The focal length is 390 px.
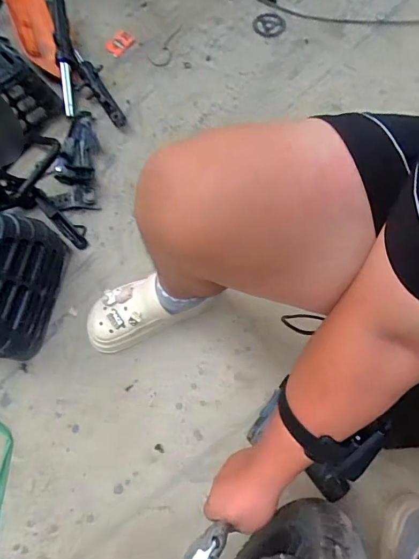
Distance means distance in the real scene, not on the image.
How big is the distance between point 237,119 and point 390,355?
0.850 m

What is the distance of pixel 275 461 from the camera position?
1.375ft

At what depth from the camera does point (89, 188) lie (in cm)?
86.7

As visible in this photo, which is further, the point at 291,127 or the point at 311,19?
the point at 311,19

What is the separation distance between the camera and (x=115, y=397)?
0.766 meters

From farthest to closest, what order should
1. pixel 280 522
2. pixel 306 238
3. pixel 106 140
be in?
pixel 106 140 > pixel 280 522 > pixel 306 238

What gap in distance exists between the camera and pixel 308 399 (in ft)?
1.214

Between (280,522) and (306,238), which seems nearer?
(306,238)

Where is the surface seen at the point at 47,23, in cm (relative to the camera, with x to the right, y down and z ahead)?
(-41.8, -65.8, 101.0)

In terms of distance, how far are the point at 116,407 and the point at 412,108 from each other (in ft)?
3.512

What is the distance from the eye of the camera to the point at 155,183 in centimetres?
31.1

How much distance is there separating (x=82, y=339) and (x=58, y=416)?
15.2cm

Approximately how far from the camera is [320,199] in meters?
0.307

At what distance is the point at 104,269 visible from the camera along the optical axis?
0.840m

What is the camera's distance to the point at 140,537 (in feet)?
2.293

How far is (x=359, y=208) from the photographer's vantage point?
30.7 cm

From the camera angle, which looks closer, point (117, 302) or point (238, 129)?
point (238, 129)

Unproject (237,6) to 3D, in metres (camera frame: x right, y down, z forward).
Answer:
(0.080, -0.779, 1.122)

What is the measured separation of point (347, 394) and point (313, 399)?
33mm

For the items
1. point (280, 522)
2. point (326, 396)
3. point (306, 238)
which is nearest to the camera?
point (306, 238)

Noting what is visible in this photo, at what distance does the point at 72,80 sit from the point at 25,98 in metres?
0.130

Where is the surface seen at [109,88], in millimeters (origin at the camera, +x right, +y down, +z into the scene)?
(-253, -484, 993)

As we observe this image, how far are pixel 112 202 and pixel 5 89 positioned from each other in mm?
357
